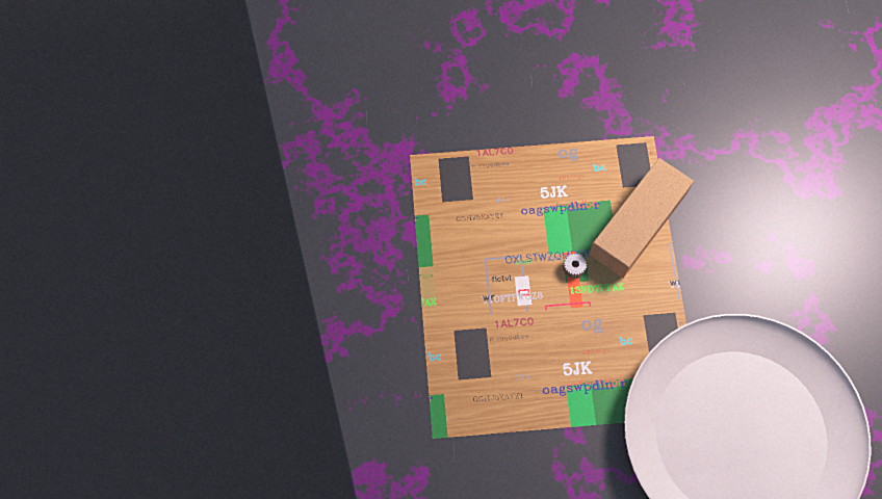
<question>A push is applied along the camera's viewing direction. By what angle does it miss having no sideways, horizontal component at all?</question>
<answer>21°</answer>
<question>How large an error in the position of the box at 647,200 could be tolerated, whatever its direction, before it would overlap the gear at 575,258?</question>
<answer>1.1 centimetres</answer>
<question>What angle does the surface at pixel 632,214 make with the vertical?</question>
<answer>90°</answer>
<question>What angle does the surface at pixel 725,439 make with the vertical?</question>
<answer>90°</answer>
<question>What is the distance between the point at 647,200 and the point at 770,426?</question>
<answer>27.0 centimetres</answer>
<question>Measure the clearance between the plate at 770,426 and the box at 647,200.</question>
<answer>8.1 centimetres</answer>
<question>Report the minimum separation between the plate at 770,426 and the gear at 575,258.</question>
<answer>11.2 centimetres</answer>
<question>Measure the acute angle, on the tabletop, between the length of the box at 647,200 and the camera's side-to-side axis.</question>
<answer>52°</answer>
